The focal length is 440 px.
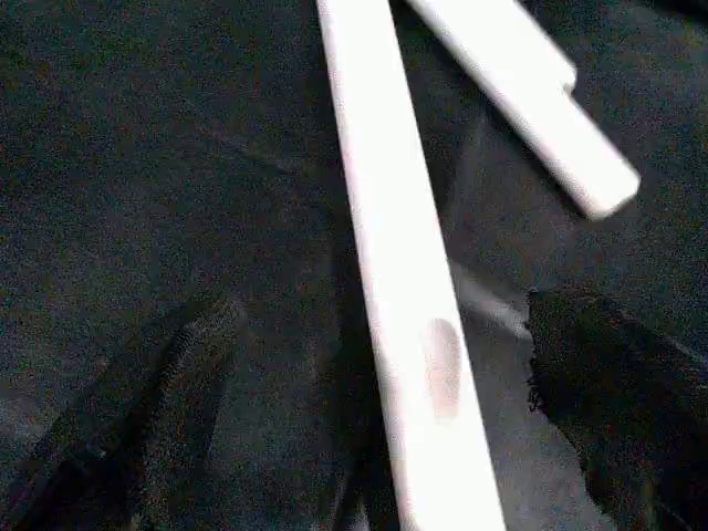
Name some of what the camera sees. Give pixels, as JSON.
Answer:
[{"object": "white leg", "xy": [388, 277]}]

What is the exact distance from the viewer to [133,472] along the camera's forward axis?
61 mm

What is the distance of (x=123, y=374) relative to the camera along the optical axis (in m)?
0.069

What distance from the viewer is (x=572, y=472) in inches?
5.95

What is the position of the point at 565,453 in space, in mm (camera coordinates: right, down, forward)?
(75, 64, 154)

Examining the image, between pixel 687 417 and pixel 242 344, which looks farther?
pixel 242 344

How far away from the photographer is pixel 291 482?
0.135 m

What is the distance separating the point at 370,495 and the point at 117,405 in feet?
0.318

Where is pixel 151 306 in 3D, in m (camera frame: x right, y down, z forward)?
(-0.073, 0.013, 0.158)

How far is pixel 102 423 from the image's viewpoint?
0.060m

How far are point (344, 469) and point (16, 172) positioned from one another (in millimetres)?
172

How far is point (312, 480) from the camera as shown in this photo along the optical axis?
0.447ft

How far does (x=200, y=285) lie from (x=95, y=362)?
0.043 m

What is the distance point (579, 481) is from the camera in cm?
15.0

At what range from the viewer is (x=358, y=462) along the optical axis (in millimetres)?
140

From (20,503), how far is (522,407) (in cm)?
14.9
